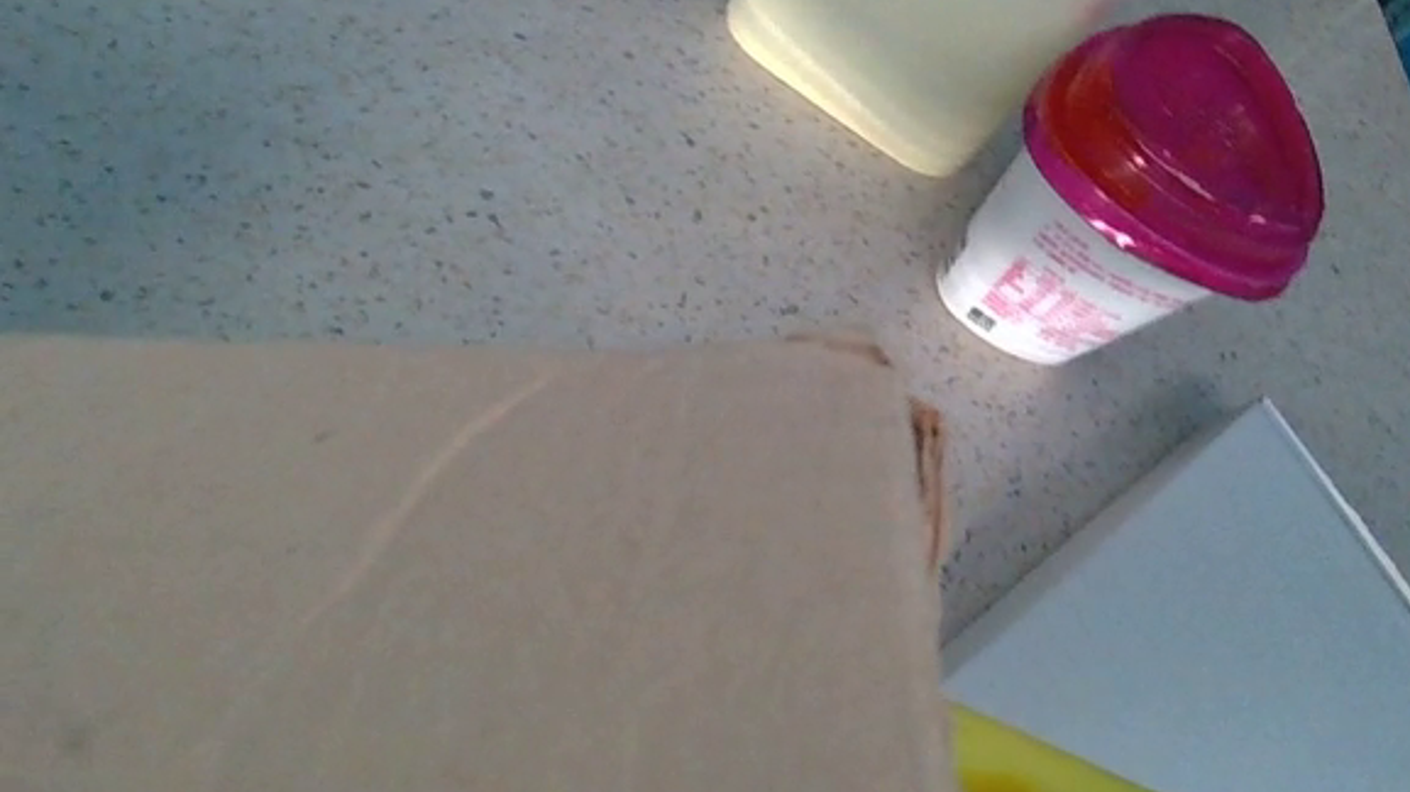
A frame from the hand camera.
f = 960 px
Prompt: Between the cardboard at 465,646 and the image centre, which has the smaller pixel x-coordinate, the centre or the object?
A: the centre B: the object
Response: B

Prompt: Of the two upright gridlines in a rule-of-thirds overlay, which one, left or right, is more distant from the pink-lidded cup?
A: left B: right
Response: A

